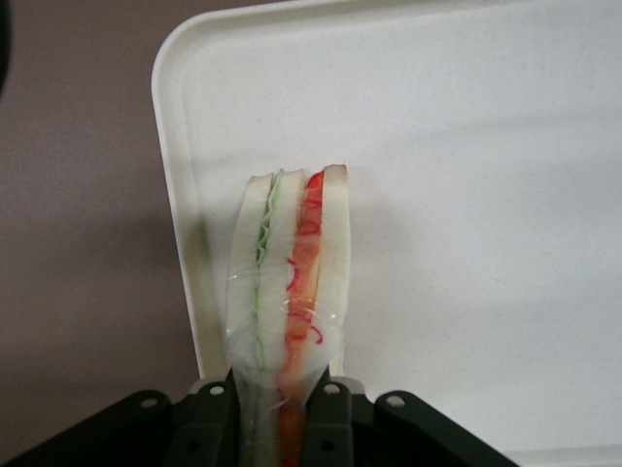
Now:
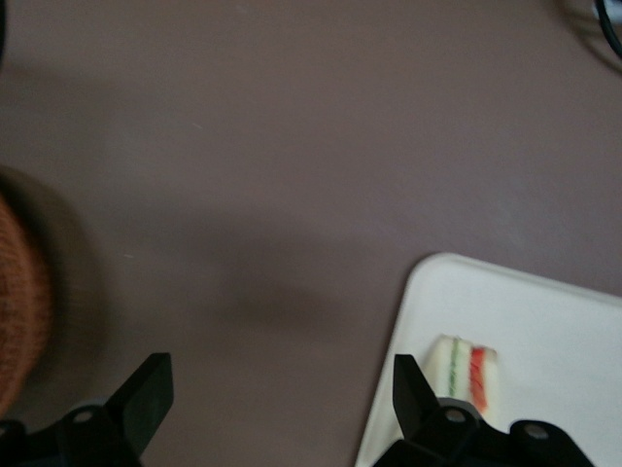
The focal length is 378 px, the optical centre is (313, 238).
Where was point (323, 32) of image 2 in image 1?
out of view
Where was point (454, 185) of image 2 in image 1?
out of view
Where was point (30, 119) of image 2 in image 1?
out of view
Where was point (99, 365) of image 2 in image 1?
out of view
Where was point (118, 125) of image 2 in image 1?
out of view
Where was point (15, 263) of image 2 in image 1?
out of view
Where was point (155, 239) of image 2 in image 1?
out of view
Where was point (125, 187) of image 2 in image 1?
out of view
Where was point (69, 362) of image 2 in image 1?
out of view
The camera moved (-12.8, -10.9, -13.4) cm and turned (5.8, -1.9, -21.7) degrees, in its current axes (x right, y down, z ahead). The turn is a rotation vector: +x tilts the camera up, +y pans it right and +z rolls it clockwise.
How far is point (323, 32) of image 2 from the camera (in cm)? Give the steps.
Match in image 1: out of view, so can't triangulate
Estimated depth ≈ 34.2 cm
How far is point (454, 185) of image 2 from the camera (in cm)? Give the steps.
Match in image 1: out of view, so can't triangulate
Estimated depth ≈ 33.2 cm
